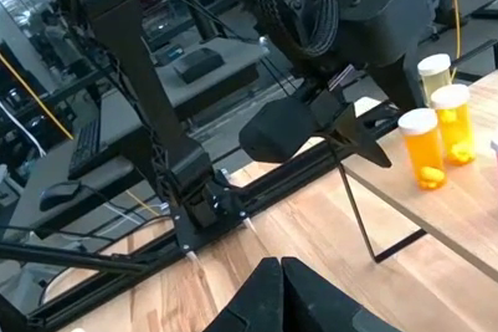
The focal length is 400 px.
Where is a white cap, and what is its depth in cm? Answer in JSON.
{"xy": [419, 121], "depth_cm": 29.7}
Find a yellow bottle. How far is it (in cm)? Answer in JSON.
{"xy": [452, 96], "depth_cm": 31.1}
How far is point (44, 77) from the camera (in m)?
3.275
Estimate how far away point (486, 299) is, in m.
0.392
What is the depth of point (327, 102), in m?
0.300
